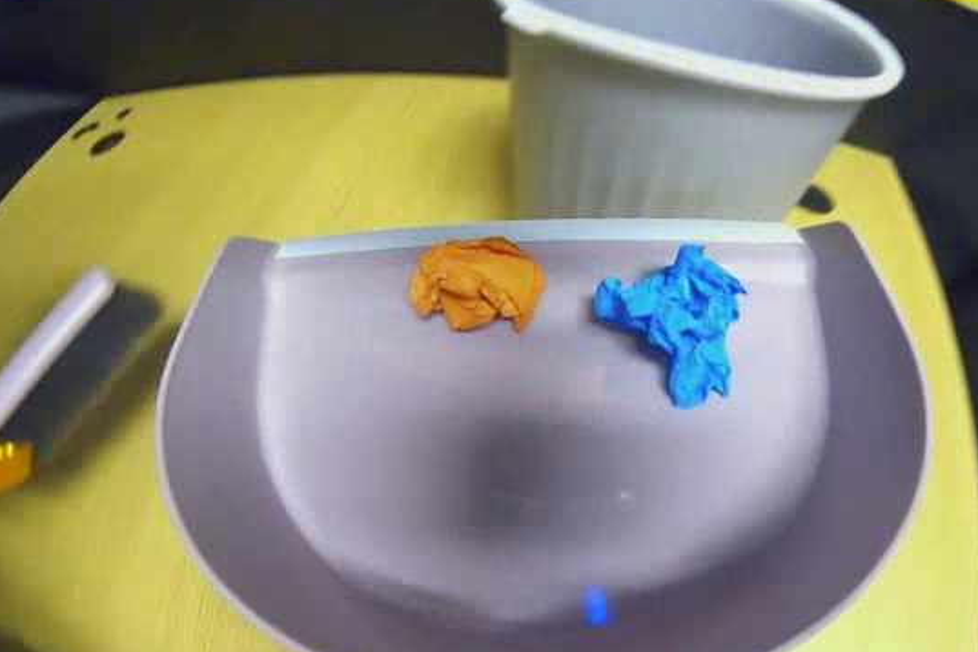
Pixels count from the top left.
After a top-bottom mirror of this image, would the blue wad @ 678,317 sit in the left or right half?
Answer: right
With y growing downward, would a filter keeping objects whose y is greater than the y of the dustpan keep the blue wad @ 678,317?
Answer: no
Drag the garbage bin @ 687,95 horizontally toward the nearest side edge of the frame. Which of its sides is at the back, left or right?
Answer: left
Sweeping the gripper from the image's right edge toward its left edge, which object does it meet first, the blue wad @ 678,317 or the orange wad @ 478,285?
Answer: the blue wad
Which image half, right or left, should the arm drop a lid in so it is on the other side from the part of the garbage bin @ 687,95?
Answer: left
